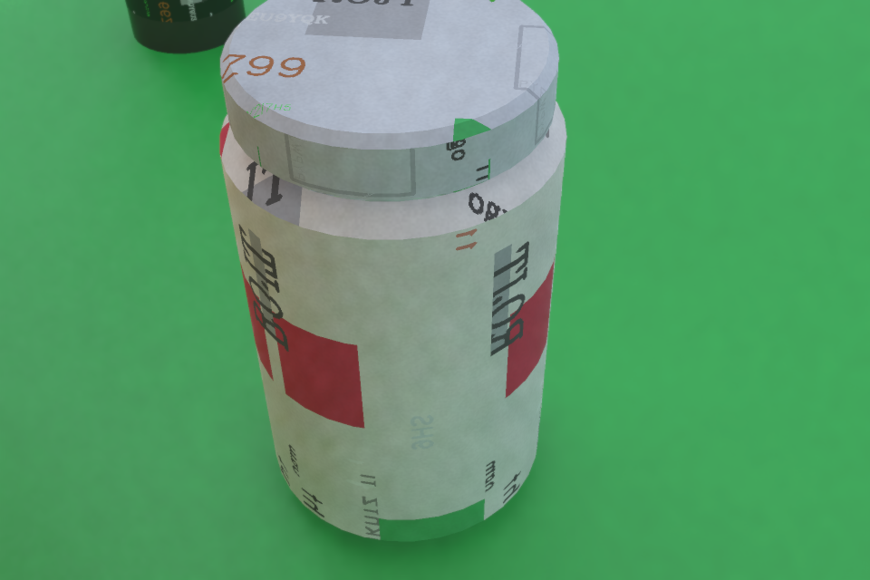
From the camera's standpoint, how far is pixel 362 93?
0.188 metres

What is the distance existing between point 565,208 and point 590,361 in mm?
72

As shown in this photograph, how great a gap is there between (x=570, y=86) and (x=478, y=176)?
0.242m

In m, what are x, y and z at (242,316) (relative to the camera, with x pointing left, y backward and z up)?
(0.060, -0.323, -0.008)

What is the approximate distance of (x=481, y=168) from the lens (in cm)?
18.7

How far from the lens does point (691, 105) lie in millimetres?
406

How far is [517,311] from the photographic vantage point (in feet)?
0.711

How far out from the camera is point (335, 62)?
0.196 meters

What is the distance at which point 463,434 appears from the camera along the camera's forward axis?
0.762ft

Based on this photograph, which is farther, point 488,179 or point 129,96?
point 129,96

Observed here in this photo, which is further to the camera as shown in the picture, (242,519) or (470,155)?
(242,519)

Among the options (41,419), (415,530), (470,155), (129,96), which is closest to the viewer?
(470,155)

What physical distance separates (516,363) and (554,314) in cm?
9.6

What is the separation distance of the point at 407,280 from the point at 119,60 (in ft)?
0.943

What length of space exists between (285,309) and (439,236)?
41mm

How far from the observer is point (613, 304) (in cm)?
32.6

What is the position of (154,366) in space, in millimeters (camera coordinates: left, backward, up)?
(84, -308, -23)

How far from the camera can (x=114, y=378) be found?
1.001 feet

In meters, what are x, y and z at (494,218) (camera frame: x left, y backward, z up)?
(-0.011, -0.193, 0.013)

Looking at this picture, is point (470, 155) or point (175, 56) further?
point (175, 56)

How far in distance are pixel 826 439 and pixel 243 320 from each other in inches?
6.89

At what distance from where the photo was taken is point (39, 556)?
26.1 cm

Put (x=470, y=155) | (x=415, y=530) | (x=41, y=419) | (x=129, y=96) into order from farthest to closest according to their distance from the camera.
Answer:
(x=129, y=96) → (x=41, y=419) → (x=415, y=530) → (x=470, y=155)
